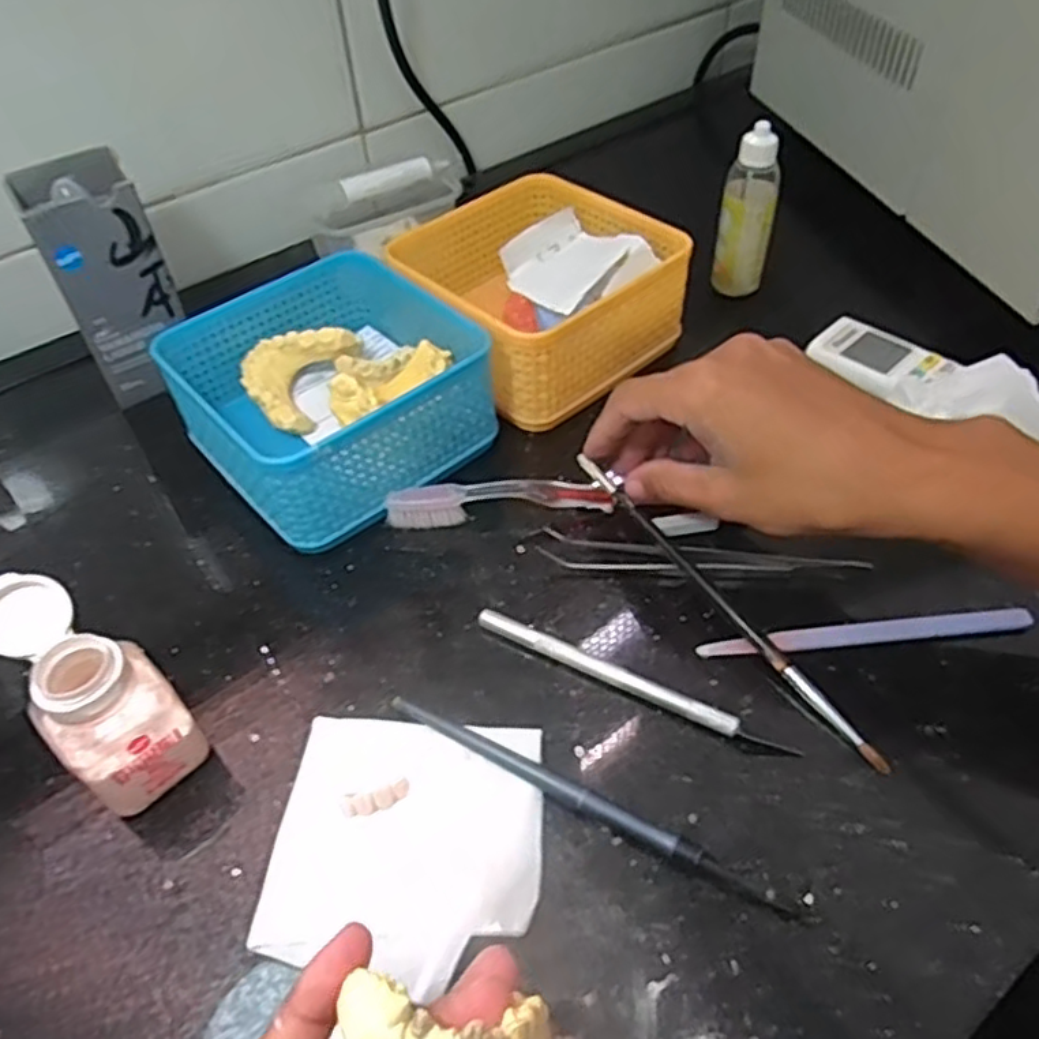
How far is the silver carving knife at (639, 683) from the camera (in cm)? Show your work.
Edge pixels: (476, 616), (799, 757)
Physical size parallel to the image plane ~ 14.4 cm
Size in the image = sqrt((799 - 476)**2 + (757 - 616)**2) = 352 px
Focal length ~ 820 px
Depth = focal length * physical size / size in the image = 820 * 14.4 / 352 = 33.5 cm
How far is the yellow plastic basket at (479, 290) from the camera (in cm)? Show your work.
Edge pixels: (493, 391), (693, 242)
Physical size parallel to the image plane ~ 14.6 cm
Size in the image = sqrt((693 - 493)**2 + (391 - 242)**2) = 249 px
Depth = focal length * physical size / size in the image = 820 * 14.6 / 249 = 48.1 cm
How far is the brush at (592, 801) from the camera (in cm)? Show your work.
Edge pixels: (390, 702), (802, 915)
Physical size parallel to the image plane ~ 17.2 cm
Size in the image = sqrt((802 - 390)**2 + (915 - 702)**2) = 464 px
Depth = focal length * physical size / size in the image = 820 * 17.2 / 464 = 30.4 cm
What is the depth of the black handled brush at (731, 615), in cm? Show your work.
Edge pixels: (579, 456), (887, 775)
Physical size parallel to the image plane ~ 19.3 cm
Size in the image = sqrt((887 - 579)**2 + (775 - 456)**2) = 443 px
Depth = focal length * physical size / size in the image = 820 * 19.3 / 443 = 35.7 cm
